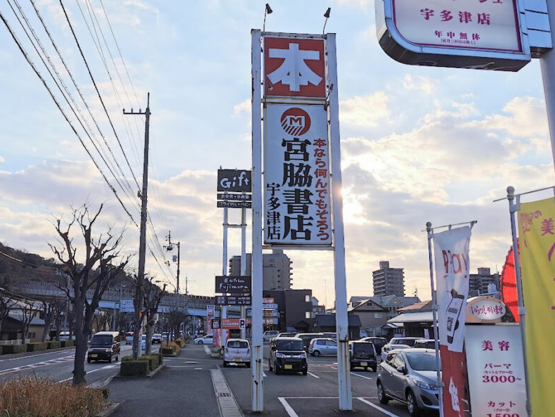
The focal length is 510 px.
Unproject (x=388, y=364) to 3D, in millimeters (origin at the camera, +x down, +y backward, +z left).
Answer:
(4466, -14622, -3185)

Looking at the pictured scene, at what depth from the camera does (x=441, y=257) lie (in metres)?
5.63

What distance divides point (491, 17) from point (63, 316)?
77706 millimetres

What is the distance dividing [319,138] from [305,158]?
72 centimetres

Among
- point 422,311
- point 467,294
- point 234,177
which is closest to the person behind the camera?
point 467,294

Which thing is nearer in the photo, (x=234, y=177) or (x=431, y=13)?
(x=431, y=13)

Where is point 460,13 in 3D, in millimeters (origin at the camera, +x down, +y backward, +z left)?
(-2185, -5698, -2052)

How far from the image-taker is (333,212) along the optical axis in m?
13.4

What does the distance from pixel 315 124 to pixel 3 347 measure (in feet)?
108

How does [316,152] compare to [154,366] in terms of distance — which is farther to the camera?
[154,366]

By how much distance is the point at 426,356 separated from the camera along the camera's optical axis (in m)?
13.6

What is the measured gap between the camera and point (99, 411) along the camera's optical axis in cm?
1146

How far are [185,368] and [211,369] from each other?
1482 millimetres

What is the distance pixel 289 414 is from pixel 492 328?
8245 millimetres

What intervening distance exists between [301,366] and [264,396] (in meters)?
9.50

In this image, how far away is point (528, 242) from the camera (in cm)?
428

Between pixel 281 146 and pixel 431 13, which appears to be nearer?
pixel 431 13

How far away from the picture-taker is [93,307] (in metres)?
14.6

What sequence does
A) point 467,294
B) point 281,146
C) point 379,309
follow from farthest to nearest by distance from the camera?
1. point 379,309
2. point 281,146
3. point 467,294

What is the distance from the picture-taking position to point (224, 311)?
4283 centimetres

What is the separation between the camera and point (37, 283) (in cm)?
7504

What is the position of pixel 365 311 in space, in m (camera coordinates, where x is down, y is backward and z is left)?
(14.43, -71.22, -12.31)

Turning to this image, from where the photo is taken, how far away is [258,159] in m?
13.4
